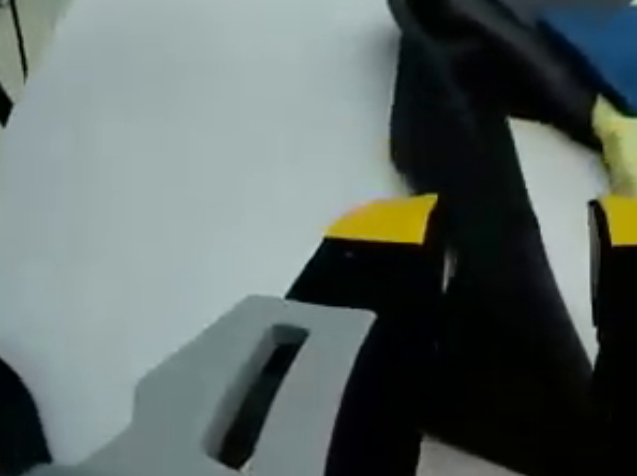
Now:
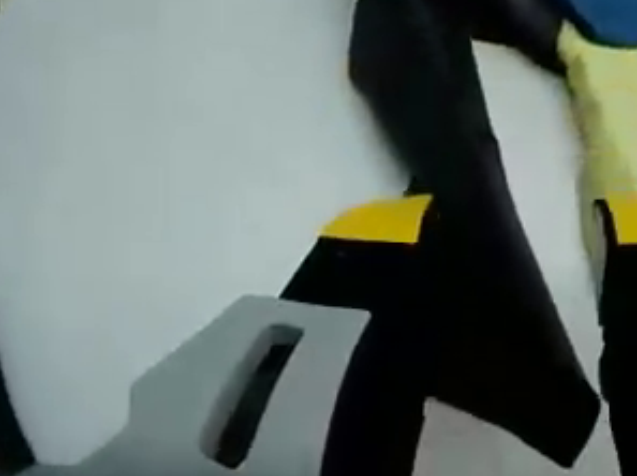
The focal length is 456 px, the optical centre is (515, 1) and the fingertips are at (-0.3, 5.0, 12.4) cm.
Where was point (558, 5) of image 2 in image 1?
[591, 79]
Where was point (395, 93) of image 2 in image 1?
[432, 172]
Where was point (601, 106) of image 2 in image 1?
[636, 180]
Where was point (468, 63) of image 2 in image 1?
[505, 142]
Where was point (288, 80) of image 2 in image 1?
[327, 160]
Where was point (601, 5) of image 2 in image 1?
[632, 75]
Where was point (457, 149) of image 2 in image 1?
[496, 225]
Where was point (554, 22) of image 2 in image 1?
[588, 97]
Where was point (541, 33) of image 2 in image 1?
[576, 108]
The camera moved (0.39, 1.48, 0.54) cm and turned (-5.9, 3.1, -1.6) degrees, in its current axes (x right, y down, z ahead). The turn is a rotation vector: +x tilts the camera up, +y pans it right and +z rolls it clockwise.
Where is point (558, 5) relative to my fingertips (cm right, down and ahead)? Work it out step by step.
Match in image 1: (591, 79)
Lens distortion: small
Corrected for the turn = (591, 79) rotated by (5.9, -3.1, 1.6) degrees = (564, 33)
Parallax in y = 33 - 5 = 28 px
Pixels from centre = 33 - 1 = 32 px
Depth = (focal length * move down - pixels from centre * move ahead) / parallax = (456 * 1.48 - 32 * 0.54) / 28 = (674.88 - 17.28) / 28 = 657.6 / 28 = 23.5 cm
Right of the camera = (x - centre x) * depth / focal length = (558 - 515) * 23.5 / 456 = 2.2 cm
Down from the camera = (y - centre y) * depth / focal length = (5 - 1) * 23.5 / 456 = 0.2 cm
Offset = (right, down, depth) - fingertips = (2.2, 0.2, 23.5) - (-0.3, 5.0, 12.4) = (2.5, -4.8, 11.1) cm
Between the fingers? no
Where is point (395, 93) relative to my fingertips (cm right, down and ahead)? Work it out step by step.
Match in image 1: (432, 172)
Lens distortion: too large to triangulate
Depth by eye ≈ 15.8 cm
Right of the camera ≈ -4.3 cm
Down from the camera ≈ 3.3 cm
Offset = (right, down, depth) - fingertips = (-4.3, 3.3, 15.8) - (-0.3, 5.0, 12.4) = (-4.0, -1.7, 3.4) cm
Between the fingers? no
